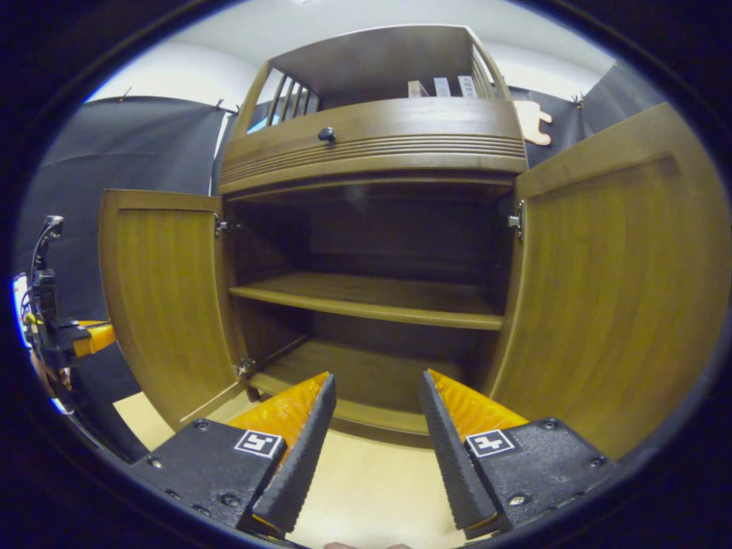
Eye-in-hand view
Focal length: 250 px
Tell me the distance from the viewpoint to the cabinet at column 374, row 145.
0.264 m
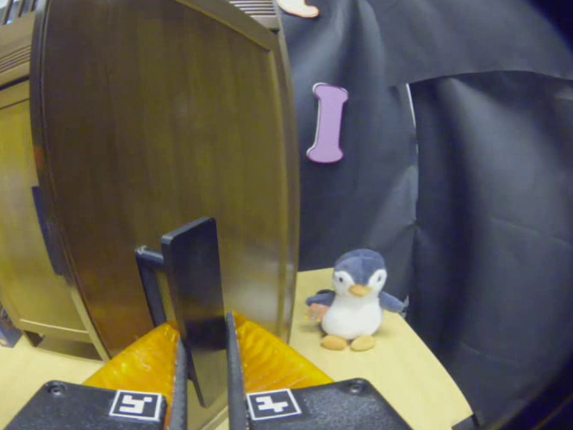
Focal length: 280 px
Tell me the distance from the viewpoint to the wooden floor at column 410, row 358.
0.204 m
